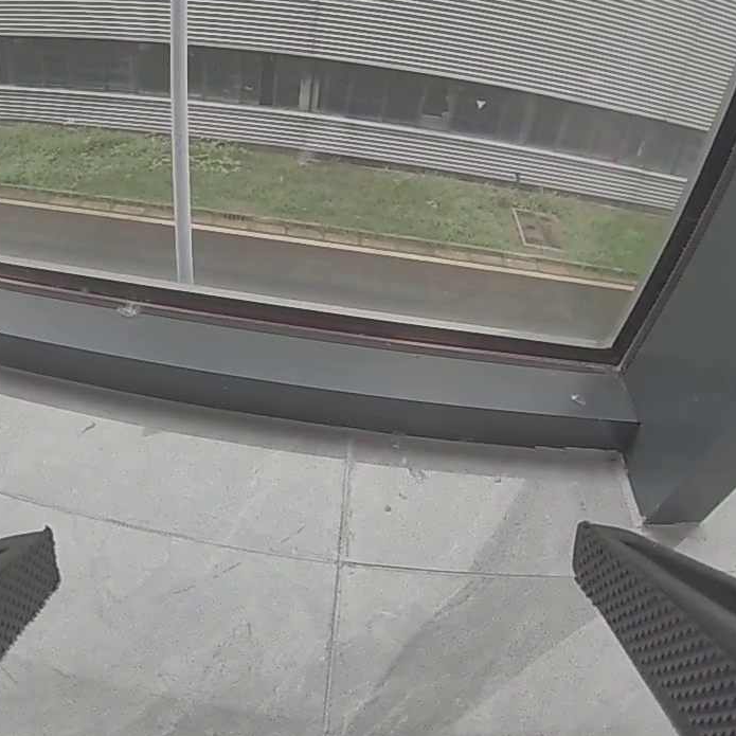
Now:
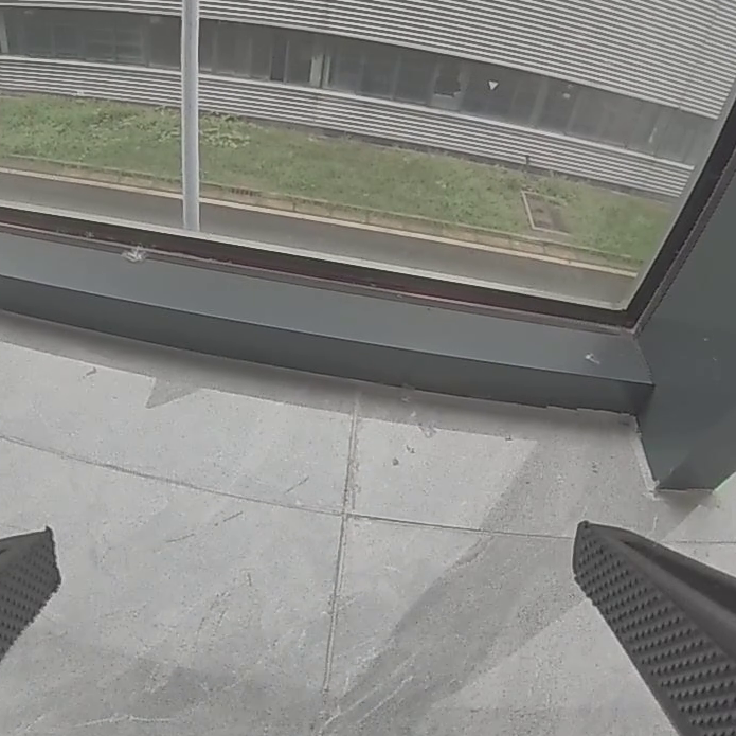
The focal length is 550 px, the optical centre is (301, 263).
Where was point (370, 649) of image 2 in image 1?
[366, 692]
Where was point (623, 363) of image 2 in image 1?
[608, 402]
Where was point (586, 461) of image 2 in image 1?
[573, 498]
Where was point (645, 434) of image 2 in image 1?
[632, 470]
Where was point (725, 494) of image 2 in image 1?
[713, 525]
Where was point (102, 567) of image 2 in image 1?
[107, 619]
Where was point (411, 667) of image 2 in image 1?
[407, 708]
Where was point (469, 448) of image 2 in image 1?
[460, 492]
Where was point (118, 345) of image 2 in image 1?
[115, 399]
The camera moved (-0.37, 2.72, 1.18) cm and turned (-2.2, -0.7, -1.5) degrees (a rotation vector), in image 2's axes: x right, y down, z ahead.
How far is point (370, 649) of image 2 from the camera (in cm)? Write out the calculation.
In image 1: (366, 692)
Lens distortion: too large to triangulate
Depth by eye: about 29.5 cm
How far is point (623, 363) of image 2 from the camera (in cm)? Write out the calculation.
In image 1: (608, 402)
Lens distortion: too large to triangulate
Depth by eye: about 43.3 cm
